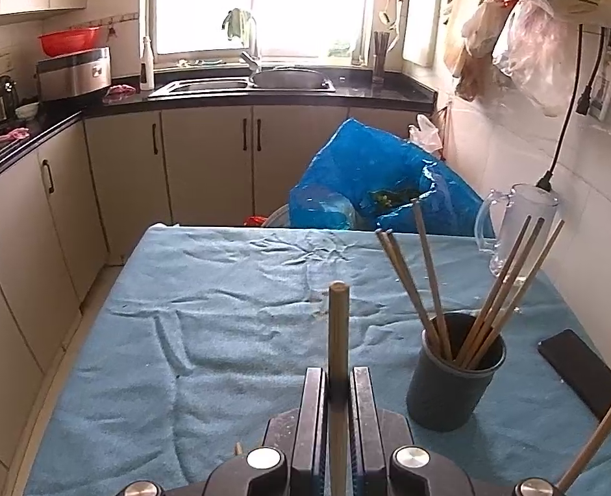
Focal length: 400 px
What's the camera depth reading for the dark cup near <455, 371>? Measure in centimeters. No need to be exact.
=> 31
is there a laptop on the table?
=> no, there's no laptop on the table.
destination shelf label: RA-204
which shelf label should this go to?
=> RA-204
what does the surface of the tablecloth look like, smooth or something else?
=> wrinkled and creased
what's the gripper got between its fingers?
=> a wooden stick
